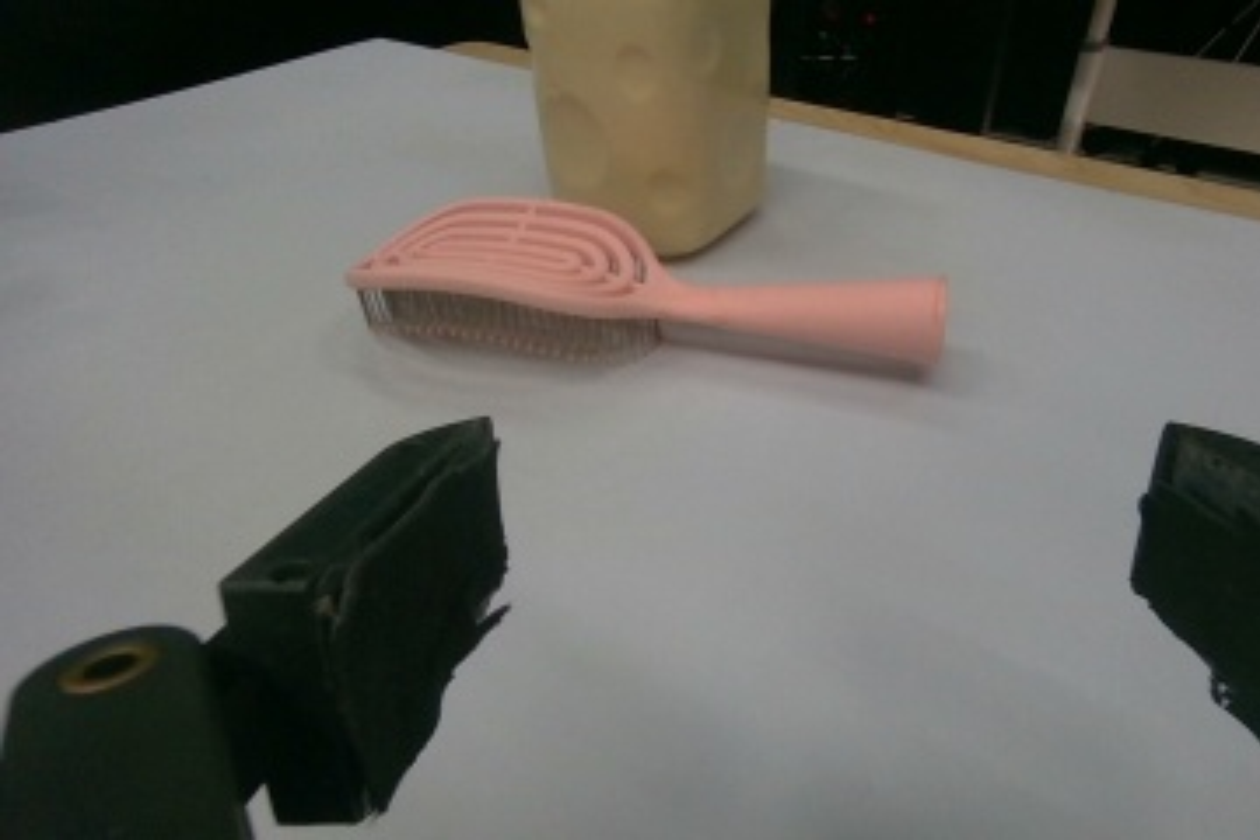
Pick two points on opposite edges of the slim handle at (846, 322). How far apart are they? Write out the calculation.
Real size ≈ 8.5 cm
Edges: (698, 322), (943, 322)
Size in pixels = 943 - 698 = 245 px
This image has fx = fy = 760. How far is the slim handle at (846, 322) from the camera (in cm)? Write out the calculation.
Distance from the camera = focal length * real size / size in pixels = 760 * 8.5 / 245 = 26.4 cm
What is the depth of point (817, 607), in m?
0.200
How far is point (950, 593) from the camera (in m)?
0.204
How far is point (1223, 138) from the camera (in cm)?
147.7
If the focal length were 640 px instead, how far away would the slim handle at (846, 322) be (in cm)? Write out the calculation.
Distance from the camera = focal length * real size / size in pixels = 640 * 8.5 / 245 = 22.2 cm
